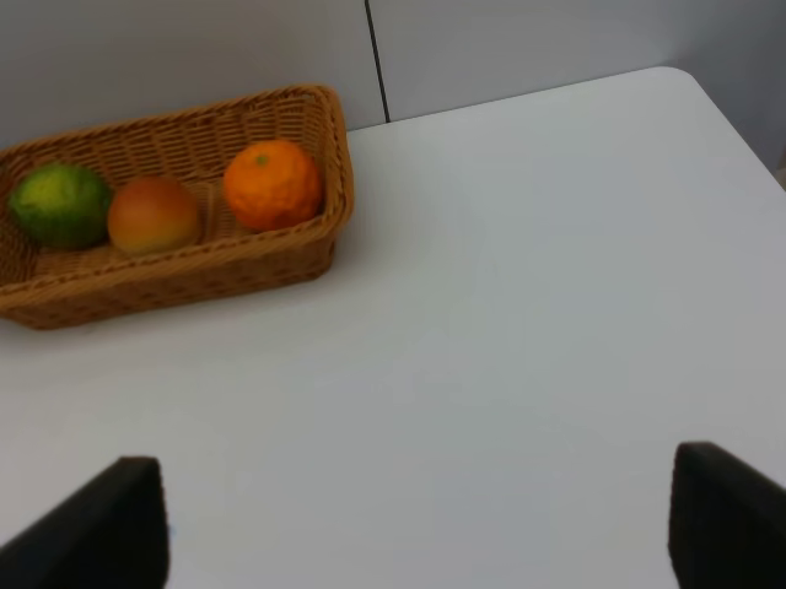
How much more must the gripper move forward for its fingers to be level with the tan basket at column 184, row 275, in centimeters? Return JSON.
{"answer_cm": 36.0}
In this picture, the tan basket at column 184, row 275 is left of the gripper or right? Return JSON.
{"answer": "left"}
